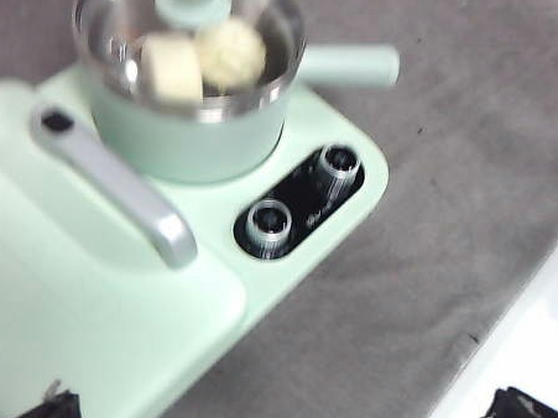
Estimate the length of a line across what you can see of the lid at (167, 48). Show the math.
True size ~ 14.9 cm
Endpoints: (78, 48), (302, 48)
Size in pixels = 302 - 78 = 224 px
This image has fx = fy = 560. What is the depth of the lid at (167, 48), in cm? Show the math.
Distance from the camera = focal length * true size / size in pixels = 560 * 14.9 / 224 = 37.2 cm
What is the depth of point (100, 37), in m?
0.386
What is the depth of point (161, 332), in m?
0.350
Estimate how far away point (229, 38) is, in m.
0.407
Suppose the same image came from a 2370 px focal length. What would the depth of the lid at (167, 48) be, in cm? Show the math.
Distance from the camera = focal length * true size / size in pixels = 2370 * 14.9 / 224 = 157.6 cm
